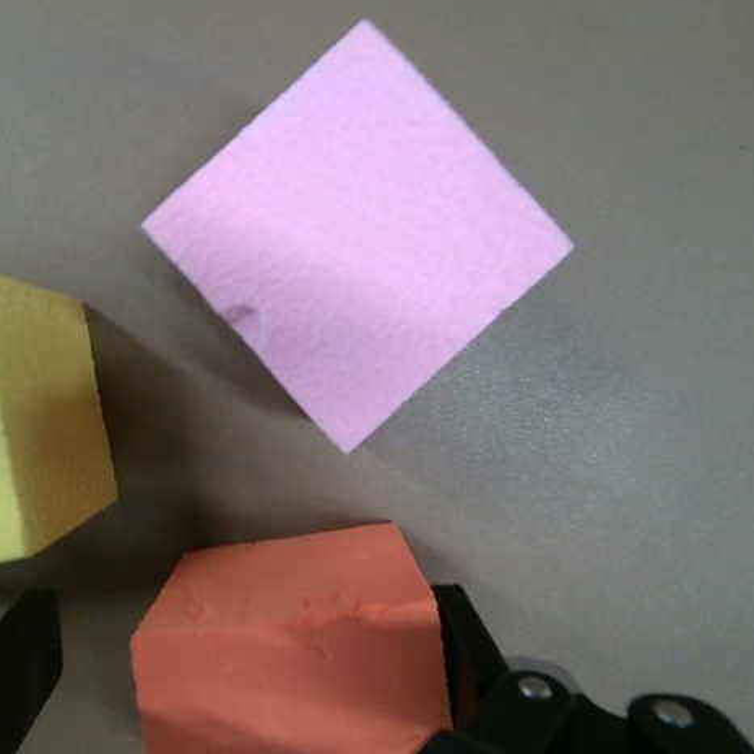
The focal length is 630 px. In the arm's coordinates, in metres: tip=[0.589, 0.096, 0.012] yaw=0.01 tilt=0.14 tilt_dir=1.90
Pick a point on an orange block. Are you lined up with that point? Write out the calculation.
Orange block: at (294, 647)
Going straight down, the gripper lands at: (246, 595)
Error right in the picture ≈ 0.014 m
Error up in the picture ≈ 0.004 m
Picture right, in the arm's axes = (cos(yaw), sin(yaw)) = (cos(0.01), sin(0.01)) = (1.000, 0.010)
Picture up, in the arm's axes = (-sin(yaw), cos(yaw)) = (-0.010, 1.000)
Move = error right * picture right + error up * picture up = 0.014 * (1.000, 0.010) + 0.004 * (-0.010, 1.000) = (0.014, 0.004) m
Goal = tip + move = (0.589, 0.096) + (0.014, 0.004) = (0.603, 0.100) m
Distance to move = sqrt(0.014^2 + 0.004^2) = 0.015 m
Lined up (within 0.02 m)? 0.015 < 0.02, so yes
